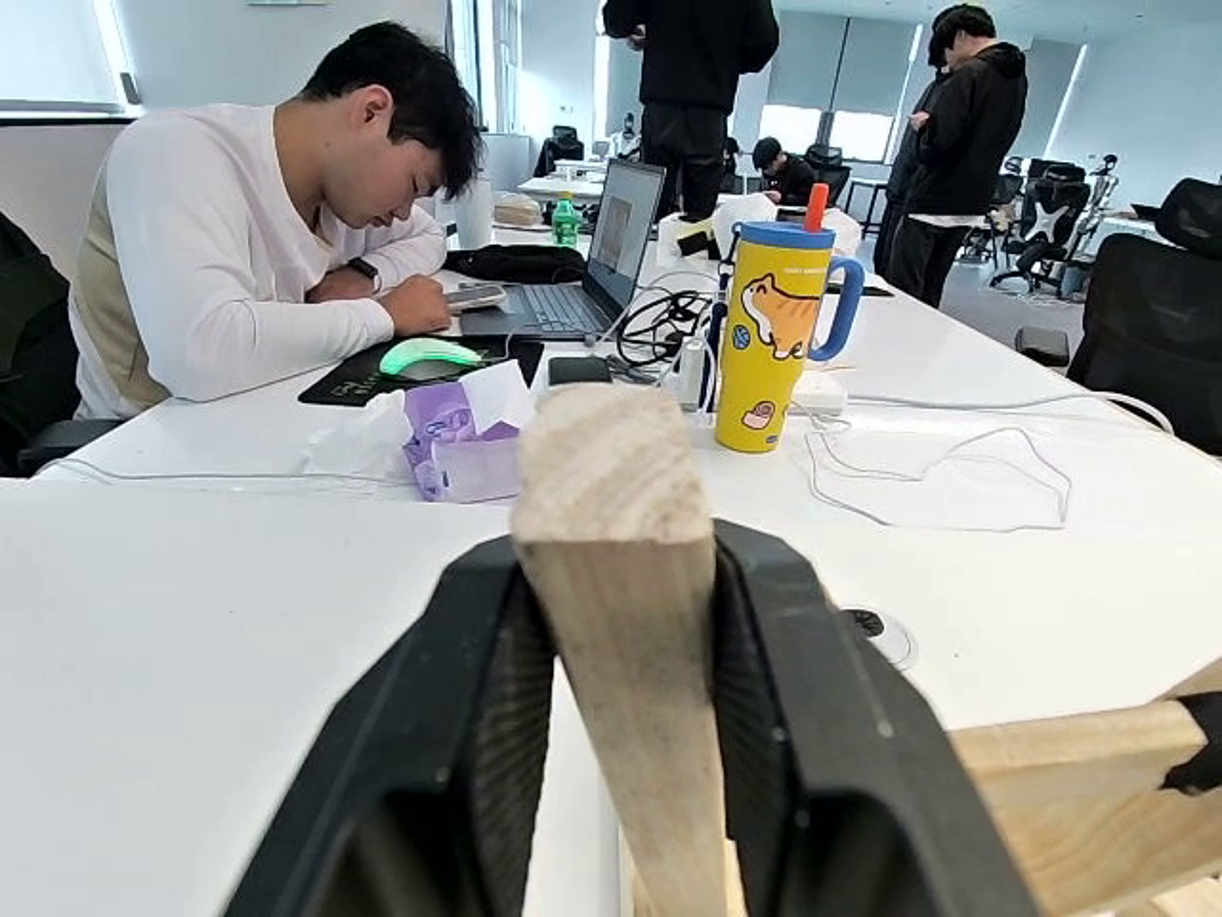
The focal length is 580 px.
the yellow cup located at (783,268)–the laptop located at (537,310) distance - 0.538 metres
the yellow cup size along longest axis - 0.206 metres
